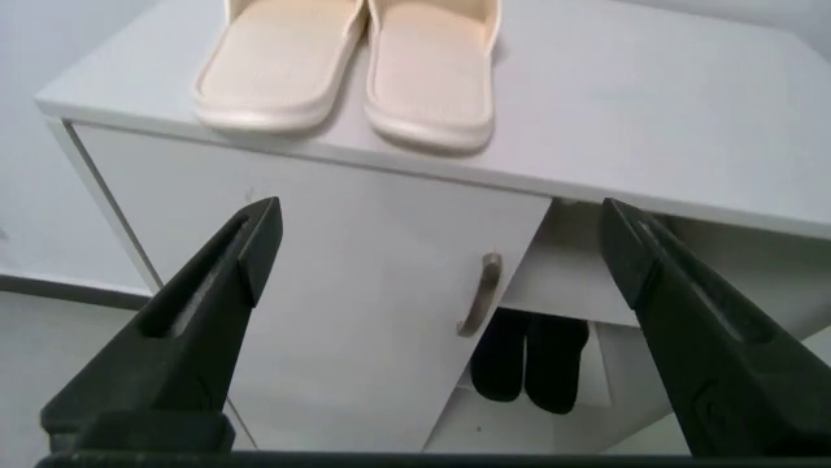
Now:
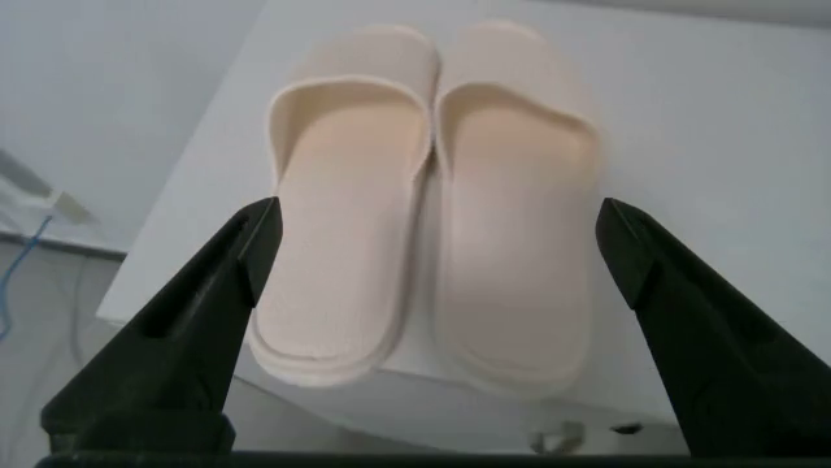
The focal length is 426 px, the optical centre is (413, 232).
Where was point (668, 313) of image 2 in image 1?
on the gripper
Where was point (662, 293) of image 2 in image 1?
on the gripper
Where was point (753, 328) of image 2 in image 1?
on the gripper
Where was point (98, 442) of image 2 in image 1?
on the gripper
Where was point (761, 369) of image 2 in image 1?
on the gripper
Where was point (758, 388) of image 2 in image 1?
on the gripper
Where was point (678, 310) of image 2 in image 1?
on the gripper
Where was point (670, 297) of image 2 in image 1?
on the gripper
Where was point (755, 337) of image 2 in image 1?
on the gripper
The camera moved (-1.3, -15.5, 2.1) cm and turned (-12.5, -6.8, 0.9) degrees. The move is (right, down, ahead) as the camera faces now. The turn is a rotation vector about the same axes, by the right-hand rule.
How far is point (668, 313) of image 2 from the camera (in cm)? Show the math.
Same point in image 1: it moves with the camera, so can't triangulate
Depth ≈ 9.2 cm
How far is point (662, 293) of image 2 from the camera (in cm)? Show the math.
Same point in image 1: it moves with the camera, so can't triangulate
Depth ≈ 9.4 cm
